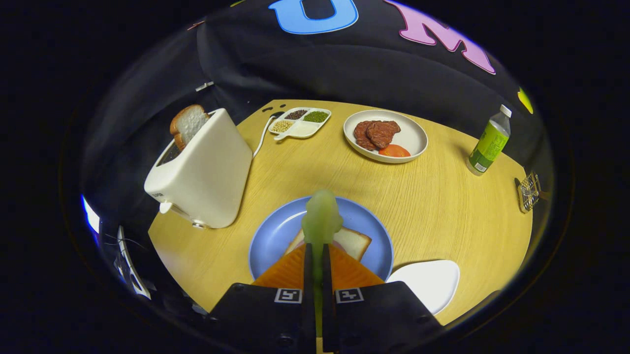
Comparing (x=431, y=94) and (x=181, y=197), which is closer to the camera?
(x=181, y=197)

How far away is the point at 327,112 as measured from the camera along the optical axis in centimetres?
43.4

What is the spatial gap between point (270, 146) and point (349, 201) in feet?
0.889

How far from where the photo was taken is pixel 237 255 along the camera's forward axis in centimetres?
22.0

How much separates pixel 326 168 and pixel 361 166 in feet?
0.229

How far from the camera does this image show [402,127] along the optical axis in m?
0.360

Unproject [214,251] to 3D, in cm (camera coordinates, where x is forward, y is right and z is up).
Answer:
(22.5, -19.3, -14.5)

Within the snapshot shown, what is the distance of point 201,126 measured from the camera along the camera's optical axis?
21.4 centimetres

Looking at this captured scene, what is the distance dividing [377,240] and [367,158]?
0.191 meters

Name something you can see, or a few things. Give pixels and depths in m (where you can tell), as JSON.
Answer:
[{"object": "white toaster", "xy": [206, 177], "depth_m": 0.205}, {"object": "white tray", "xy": [433, 283], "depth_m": 0.144}, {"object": "pale green leaf", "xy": [320, 221]}, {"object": "blue plate", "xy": [275, 231], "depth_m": 0.229}, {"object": "green-labelled bottle", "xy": [488, 143]}]

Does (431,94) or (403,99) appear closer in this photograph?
(431,94)

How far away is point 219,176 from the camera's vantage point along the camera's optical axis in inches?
9.31

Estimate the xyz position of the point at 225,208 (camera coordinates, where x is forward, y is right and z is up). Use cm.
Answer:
(23.8, -16.0, -4.8)

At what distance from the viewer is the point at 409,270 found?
0.559 feet

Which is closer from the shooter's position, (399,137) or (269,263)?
(269,263)

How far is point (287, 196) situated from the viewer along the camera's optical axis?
28.5cm

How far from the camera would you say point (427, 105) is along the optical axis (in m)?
0.382

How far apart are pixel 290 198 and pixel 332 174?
93mm
